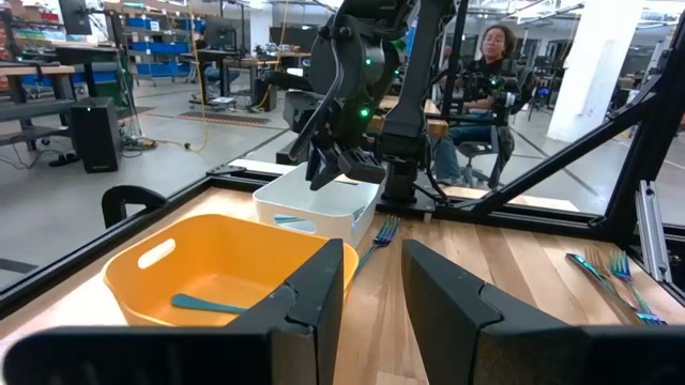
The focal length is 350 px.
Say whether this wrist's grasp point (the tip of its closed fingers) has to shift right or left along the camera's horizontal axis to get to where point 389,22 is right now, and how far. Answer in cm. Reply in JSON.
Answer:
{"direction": "right", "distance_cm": 3.7}

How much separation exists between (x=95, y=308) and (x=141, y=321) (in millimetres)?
119

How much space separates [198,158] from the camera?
355.7 cm

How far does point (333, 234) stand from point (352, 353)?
0.460 ft

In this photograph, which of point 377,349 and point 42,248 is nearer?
point 377,349

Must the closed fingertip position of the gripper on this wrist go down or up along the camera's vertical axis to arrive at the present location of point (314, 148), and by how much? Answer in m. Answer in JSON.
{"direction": "up", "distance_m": 0.078}

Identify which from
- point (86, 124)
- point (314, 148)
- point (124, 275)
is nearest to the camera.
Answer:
point (124, 275)

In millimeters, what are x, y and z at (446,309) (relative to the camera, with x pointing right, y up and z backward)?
(21, -24, -72)

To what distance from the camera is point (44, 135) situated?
3276 millimetres

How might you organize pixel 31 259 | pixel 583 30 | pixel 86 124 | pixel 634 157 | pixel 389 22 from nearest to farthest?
1. pixel 389 22
2. pixel 634 157
3. pixel 31 259
4. pixel 86 124
5. pixel 583 30

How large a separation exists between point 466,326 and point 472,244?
20.08 inches

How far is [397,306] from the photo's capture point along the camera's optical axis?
1.292 ft

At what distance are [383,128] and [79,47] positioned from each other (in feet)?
13.988

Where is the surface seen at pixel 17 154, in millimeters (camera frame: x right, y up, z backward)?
(-3138, 391, -3294)

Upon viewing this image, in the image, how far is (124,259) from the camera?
1.041 ft

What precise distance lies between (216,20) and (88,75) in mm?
1975

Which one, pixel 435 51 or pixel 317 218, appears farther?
pixel 435 51

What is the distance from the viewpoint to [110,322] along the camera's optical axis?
0.343m

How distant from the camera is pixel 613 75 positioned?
11.388 ft

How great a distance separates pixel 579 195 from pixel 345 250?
317.7cm

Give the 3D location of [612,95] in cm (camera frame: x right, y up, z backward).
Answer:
(279.6, 104.0, -357.6)

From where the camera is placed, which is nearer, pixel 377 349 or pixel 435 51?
pixel 377 349

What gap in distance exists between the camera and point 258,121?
5.160 meters

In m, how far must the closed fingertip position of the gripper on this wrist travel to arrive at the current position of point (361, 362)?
0.249

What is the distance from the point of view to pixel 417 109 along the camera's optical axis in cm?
55.3

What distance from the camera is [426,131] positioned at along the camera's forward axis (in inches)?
22.71

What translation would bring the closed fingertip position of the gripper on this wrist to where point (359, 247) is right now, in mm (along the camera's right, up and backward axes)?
(11, -57, -397)
